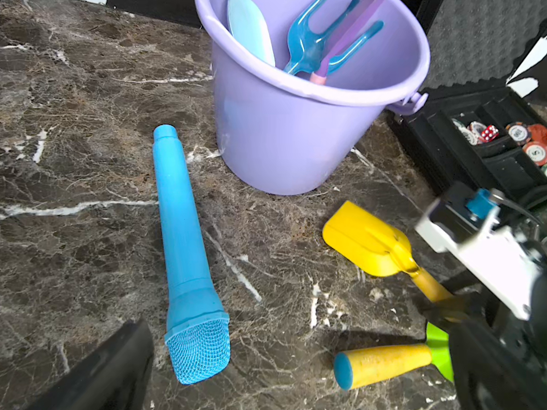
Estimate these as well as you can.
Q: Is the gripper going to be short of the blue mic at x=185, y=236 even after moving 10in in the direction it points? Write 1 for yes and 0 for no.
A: 0
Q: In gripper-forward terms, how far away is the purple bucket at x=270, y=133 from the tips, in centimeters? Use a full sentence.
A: The forward distance from the fingertips along the gripper's axis to the purple bucket at x=270, y=133 is 18.5cm.
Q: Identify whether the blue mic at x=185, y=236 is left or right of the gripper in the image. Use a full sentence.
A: Horizontally, the blue mic at x=185, y=236 is offset from the gripper to the left.
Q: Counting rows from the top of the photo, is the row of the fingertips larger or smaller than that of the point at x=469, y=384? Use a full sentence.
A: The row number is smaller for the fingertips.
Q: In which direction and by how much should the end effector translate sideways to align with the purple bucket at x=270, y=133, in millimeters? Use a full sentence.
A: Laterally, the purple bucket at x=270, y=133 lies away from the gripper tips by 24mm to the left.
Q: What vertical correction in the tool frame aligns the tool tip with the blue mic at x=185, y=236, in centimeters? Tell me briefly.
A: Shift 9.0cm down.
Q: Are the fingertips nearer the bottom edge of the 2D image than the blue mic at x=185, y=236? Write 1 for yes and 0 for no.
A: 1.
